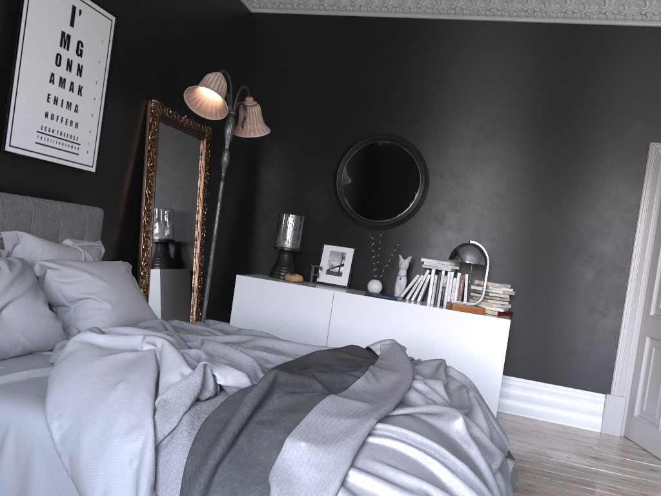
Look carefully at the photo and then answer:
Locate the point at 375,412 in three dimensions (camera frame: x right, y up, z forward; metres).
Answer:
(0.16, -0.53, 1.98)

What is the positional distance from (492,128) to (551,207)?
892mm

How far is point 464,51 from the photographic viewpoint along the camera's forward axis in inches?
210

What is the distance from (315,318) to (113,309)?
7.16ft

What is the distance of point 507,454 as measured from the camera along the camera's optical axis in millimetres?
2680

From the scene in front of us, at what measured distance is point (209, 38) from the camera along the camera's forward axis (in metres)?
5.17

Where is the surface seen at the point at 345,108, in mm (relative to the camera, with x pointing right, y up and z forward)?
(149, 1477, 5616)

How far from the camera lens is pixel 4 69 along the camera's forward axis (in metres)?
3.13

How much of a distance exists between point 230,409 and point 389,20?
4658 mm

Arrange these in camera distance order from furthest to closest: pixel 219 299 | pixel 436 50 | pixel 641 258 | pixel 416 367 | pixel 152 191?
pixel 219 299 → pixel 436 50 → pixel 641 258 → pixel 152 191 → pixel 416 367

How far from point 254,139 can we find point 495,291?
2829 mm

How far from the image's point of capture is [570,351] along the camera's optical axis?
506cm

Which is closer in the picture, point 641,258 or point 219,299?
point 641,258

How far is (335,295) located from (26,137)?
2638 mm

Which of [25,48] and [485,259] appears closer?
[25,48]

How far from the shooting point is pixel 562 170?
5092mm

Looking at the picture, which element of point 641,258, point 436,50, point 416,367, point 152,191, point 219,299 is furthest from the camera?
point 219,299

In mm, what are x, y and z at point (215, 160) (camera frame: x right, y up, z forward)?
(-1125, 971, 5619)

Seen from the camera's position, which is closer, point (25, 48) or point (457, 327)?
point (25, 48)

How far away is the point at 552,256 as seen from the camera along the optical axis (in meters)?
5.11

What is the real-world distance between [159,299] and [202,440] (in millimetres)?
3115

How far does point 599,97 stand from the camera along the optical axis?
5021 millimetres

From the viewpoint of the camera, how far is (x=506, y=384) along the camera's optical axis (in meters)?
5.17
